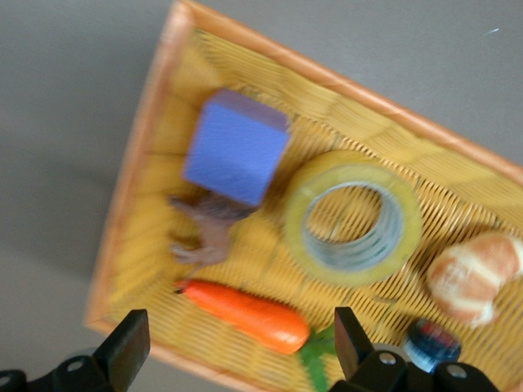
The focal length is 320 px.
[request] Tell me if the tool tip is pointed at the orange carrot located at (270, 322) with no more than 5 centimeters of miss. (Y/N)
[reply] N
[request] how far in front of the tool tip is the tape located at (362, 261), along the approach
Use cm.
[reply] ~10.8 centimeters
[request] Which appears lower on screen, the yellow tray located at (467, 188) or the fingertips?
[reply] the fingertips
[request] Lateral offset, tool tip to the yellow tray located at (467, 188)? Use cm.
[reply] right: 18.1 centimeters
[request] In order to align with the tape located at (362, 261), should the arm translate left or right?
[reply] right
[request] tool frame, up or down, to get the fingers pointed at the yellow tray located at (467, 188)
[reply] up
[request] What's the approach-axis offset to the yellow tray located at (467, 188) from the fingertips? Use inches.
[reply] ~4.0 inches
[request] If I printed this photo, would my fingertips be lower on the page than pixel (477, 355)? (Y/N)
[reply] N
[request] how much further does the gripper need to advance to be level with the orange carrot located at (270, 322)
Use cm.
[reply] ~14.0 centimeters
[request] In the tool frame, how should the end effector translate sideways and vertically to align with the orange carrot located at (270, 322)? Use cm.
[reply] right: 1.9 centimeters / down: 8.1 centimeters
